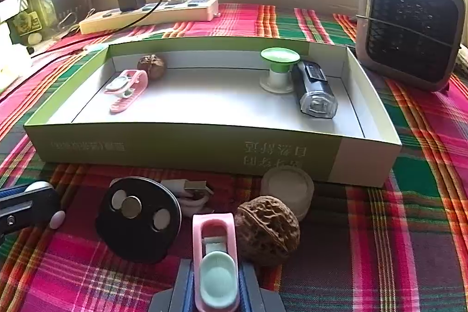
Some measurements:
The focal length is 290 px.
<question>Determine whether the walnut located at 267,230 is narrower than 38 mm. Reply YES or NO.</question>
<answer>YES.</answer>
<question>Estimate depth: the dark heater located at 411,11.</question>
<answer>180 mm.</answer>
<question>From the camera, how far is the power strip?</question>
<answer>380 mm.</answer>
